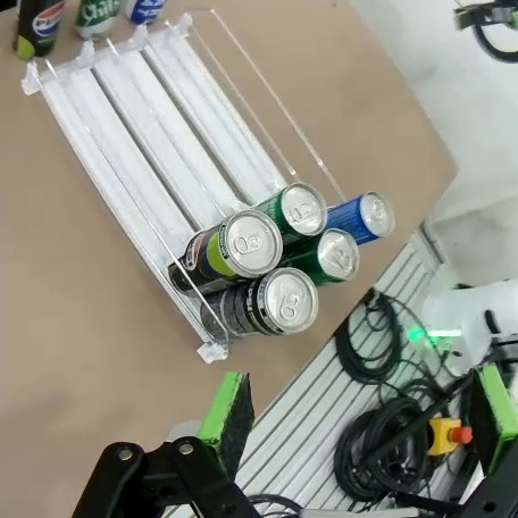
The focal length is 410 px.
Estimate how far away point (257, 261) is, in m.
0.322
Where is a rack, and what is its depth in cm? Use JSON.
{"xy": [172, 143], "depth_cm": 45.6}
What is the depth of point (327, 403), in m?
0.684
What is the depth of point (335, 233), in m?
0.386
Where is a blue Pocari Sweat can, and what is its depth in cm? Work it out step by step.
Position in the image: (366, 217)
Opposite edges: (352, 200), (369, 241)
Span in pixels = √((369 − 352)² + (241 − 200)²) = 44 px
Physical span ≈ 4.7 cm
Depth = focal length × physical span / span in pixels = 410 × 4.7 / 44 = 43.8 cm
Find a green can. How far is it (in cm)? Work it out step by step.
Position in the image: (328, 257)
Opposite edges: (311, 238), (333, 282)
Span in pixels = √((333 − 311)² + (282 − 238)²) = 49 px
Physical span ≈ 4.5 cm
Depth = focal length × physical span / span in pixels = 410 × 4.5 / 49 = 37.7 cm
